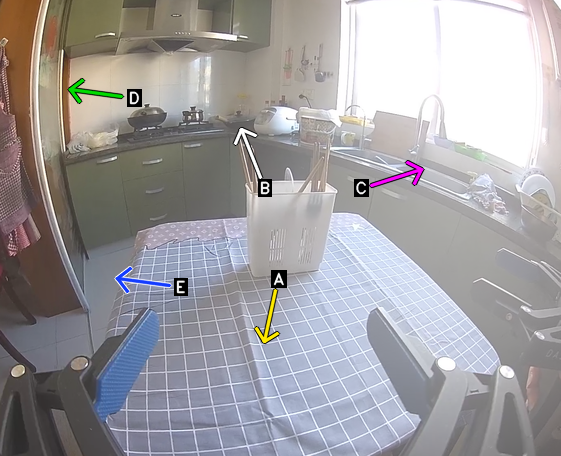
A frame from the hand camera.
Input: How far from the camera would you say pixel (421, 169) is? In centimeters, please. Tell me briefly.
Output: From where the picture was taken, pixel (421, 169) is about 119.2 centimeters away.
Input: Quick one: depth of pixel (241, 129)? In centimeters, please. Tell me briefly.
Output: Looking through the camera, pixel (241, 129) is about 193.0 centimeters away.
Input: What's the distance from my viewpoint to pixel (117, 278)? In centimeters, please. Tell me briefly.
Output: From the lens, pixel (117, 278) is about 138.6 centimeters away.
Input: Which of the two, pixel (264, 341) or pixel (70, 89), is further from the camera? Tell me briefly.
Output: Ranking pixel (264, 341) and pixel (70, 89) by depth, the farther comes out as pixel (70, 89).
